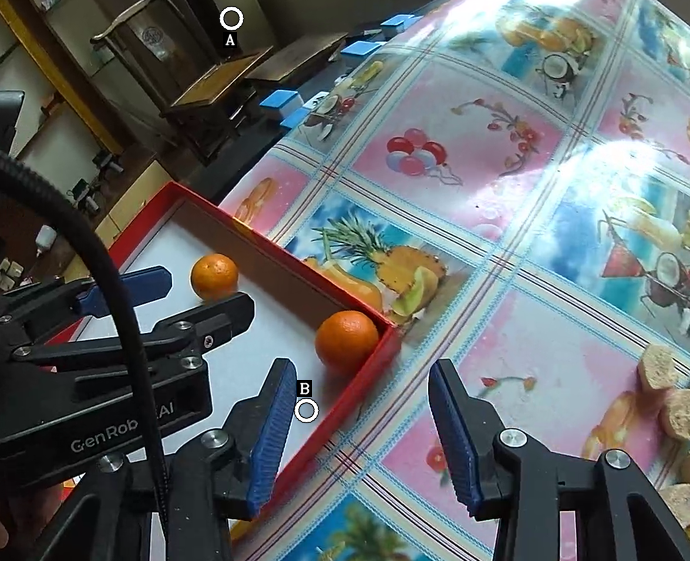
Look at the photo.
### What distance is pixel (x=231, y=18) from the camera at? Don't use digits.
One hundred thirty-five centimetres

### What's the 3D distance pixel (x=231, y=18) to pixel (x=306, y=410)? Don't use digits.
One hundred eighty-five centimetres

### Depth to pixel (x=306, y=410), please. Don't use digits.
Twenty centimetres

